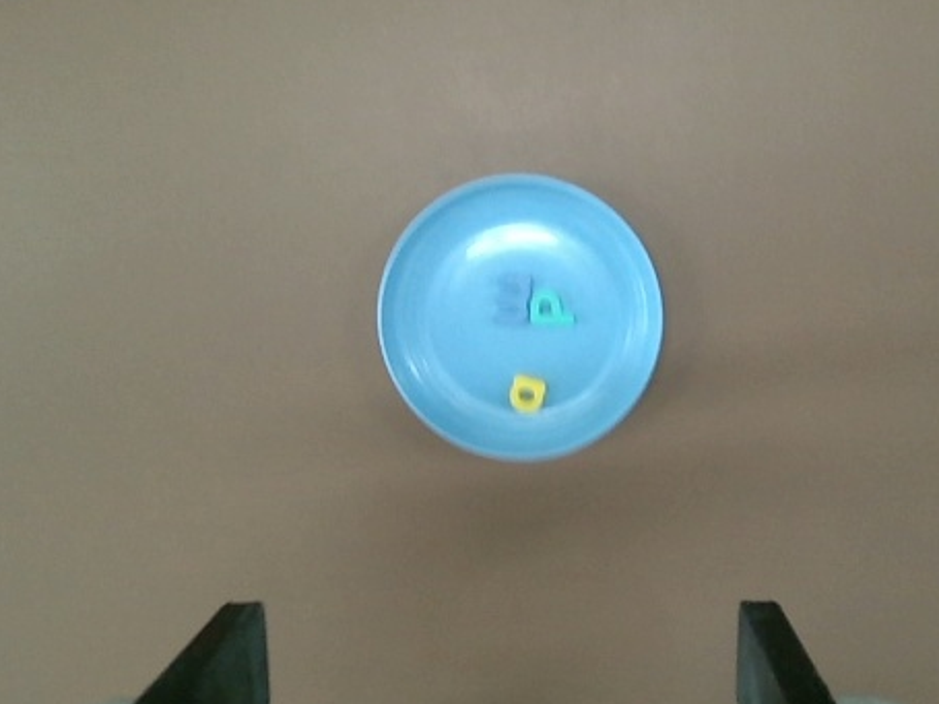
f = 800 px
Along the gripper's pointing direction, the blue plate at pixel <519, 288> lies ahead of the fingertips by 0.410 m.
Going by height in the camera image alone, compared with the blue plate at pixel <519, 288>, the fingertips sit lower.
